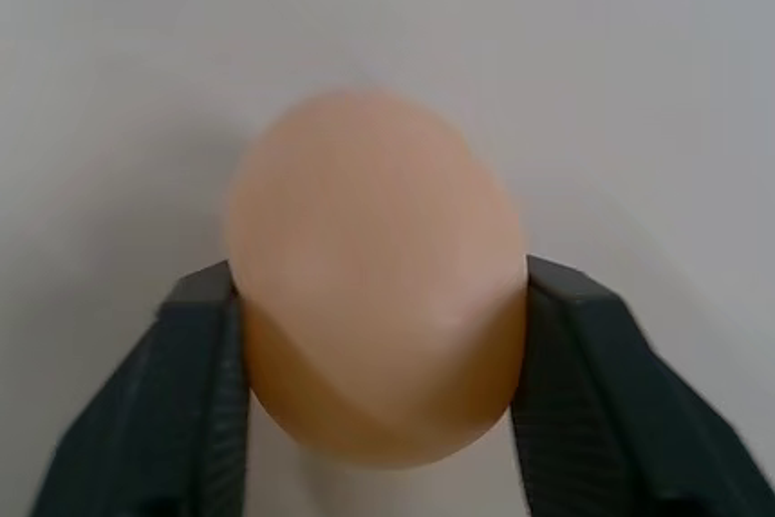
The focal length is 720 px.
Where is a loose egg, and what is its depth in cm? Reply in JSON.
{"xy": [378, 272], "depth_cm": 7.9}
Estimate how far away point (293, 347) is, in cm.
8.0
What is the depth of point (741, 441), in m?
0.06
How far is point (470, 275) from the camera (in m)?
0.08
